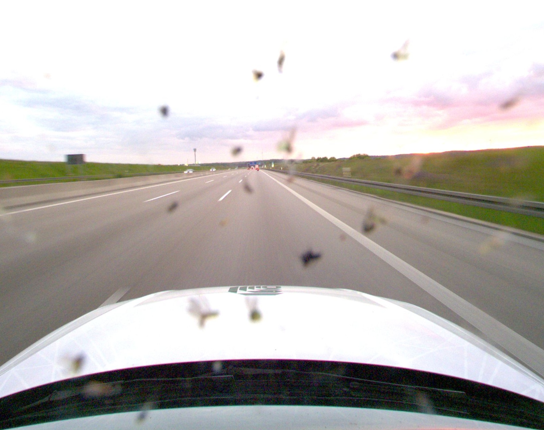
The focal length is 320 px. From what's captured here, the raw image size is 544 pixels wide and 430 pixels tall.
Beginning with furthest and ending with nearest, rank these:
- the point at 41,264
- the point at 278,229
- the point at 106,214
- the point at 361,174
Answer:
1. the point at 361,174
2. the point at 106,214
3. the point at 278,229
4. the point at 41,264

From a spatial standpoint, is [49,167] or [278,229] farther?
[49,167]

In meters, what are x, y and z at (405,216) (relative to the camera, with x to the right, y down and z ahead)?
(3.80, -0.01, 9.72)

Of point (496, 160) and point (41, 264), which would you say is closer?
point (41, 264)

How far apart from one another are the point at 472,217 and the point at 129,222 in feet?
31.1

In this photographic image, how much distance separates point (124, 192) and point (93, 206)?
714cm

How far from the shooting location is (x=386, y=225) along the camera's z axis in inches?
332

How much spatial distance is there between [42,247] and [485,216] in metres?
10.4

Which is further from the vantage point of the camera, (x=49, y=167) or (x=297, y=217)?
(x=49, y=167)

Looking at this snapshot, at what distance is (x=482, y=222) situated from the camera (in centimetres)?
835

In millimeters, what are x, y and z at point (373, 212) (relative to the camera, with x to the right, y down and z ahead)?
(3164, -131, 10603)

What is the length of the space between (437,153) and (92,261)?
20901mm

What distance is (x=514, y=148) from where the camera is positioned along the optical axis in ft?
49.6

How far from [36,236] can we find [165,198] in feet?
29.3

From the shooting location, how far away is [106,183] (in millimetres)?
21058

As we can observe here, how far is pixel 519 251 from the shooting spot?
595 centimetres

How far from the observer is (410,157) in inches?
819

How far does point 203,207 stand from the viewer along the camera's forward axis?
1228 cm

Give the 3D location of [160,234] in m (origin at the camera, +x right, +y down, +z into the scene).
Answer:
(-2.58, 0.43, 7.37)

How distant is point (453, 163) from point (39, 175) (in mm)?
52879

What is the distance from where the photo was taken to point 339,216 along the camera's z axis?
32.6ft

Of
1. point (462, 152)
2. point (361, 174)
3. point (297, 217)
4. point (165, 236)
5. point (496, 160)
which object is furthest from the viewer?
point (361, 174)

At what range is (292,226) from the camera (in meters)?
8.29
